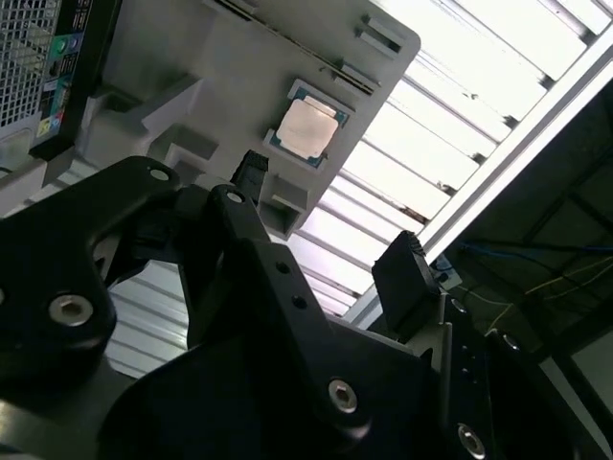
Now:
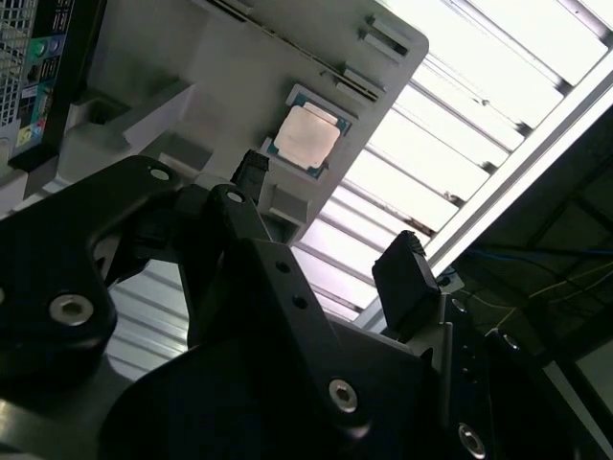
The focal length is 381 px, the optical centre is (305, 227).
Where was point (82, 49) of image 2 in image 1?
[99, 46]
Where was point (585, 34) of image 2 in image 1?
[566, 33]
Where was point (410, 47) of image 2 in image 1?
[403, 44]
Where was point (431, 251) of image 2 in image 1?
[424, 239]
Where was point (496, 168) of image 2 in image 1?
[485, 158]
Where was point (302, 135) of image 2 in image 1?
[302, 127]
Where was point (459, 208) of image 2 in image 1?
[450, 197]
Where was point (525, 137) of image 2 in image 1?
[512, 129]
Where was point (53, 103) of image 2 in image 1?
[70, 97]
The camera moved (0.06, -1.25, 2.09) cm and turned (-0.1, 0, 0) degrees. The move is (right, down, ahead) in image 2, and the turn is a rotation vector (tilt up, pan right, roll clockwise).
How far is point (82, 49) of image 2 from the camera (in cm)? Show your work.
In image 1: (99, 46)
Lens distortion: small
Without the rotation = (99, 46) rotated by (0.1, 0, 0) degrees = (99, 45)
Shift in x = 99 − 82 = 17 px
Pixels from centre = 99 − 305 = -206 px
Depth = (focal length × move right − pixels from centre × move ahead) / shift = (381 × 0.06 − (-206) × 2.09) / 17 = (22.86 − (-430.54)) / 17 = 453.4 / 17 = 26.7 cm
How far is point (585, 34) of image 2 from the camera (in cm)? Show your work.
In image 1: (566, 33)
Lens distortion: small
Without the rotation = (566, 33) rotated by (0.1, 0, 0) degrees = (566, 32)
Shift in x = 566 − 585 = -19 px
Pixels from centre = 566 − 305 = 261 px
Depth = (focal length × move right − pixels from centre × move ahead) / shift = (381 × 0.06 − 261 × 2.09) / (-19) = (22.86 − 545.49) / (-19) = -522.63 / (-19) = 27.5 cm
